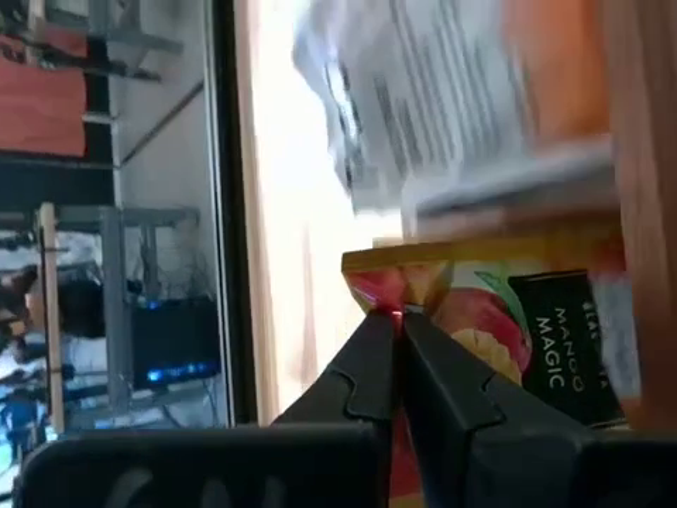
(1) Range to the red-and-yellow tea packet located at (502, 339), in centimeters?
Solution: Approximately 11 centimetres
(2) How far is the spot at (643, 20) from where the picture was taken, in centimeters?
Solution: Approximately 10 centimetres
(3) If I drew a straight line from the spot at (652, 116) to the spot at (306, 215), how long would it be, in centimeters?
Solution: Approximately 22 centimetres
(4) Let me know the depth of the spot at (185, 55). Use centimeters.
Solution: Approximately 310 centimetres
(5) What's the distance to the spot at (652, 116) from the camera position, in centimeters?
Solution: Approximately 9 centimetres
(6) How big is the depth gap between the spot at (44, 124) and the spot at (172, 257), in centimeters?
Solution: Approximately 47 centimetres
